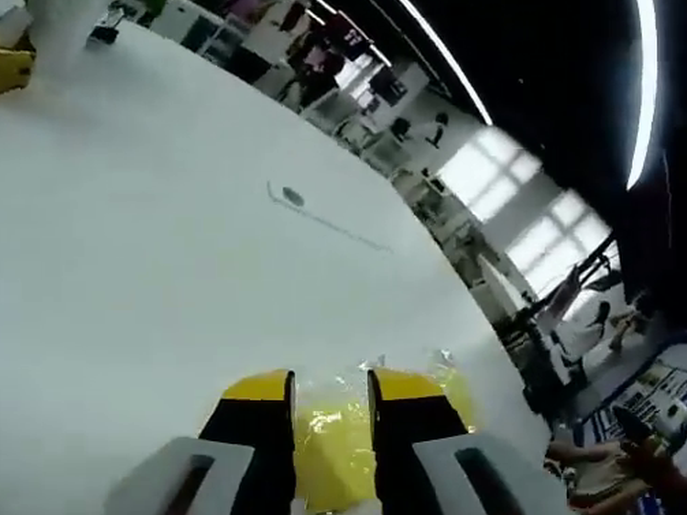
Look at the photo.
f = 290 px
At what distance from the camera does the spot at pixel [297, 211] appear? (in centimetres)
41.0 centimetres
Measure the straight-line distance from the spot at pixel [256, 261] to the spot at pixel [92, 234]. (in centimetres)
15.8 centimetres
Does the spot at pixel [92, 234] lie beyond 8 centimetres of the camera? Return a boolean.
True
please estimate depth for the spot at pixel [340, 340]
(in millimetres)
286 millimetres
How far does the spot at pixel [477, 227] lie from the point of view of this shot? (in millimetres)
4673 millimetres
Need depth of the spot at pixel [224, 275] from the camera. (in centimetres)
23.3 centimetres
